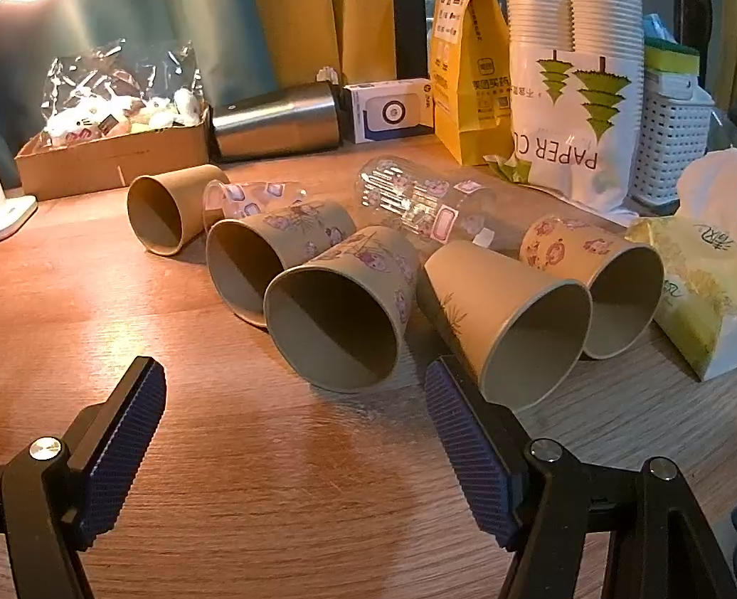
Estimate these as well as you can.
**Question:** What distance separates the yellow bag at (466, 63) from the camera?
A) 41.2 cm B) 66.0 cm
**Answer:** A

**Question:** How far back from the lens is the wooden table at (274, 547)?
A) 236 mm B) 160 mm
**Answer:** B

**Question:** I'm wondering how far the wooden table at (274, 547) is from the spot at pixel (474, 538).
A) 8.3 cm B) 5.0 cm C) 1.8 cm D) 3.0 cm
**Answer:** A

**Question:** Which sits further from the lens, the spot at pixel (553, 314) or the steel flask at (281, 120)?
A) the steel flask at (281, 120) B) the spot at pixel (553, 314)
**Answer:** A

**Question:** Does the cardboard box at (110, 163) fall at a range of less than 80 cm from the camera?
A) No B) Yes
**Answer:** B

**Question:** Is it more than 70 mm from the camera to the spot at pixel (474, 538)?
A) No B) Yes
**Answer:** B

